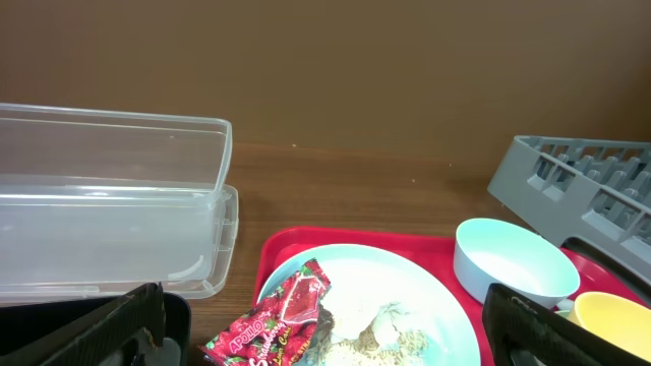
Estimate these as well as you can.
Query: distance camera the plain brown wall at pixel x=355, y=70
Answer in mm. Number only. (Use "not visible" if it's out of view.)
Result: 565
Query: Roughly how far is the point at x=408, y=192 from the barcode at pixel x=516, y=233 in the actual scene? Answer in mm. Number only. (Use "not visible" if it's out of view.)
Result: not visible
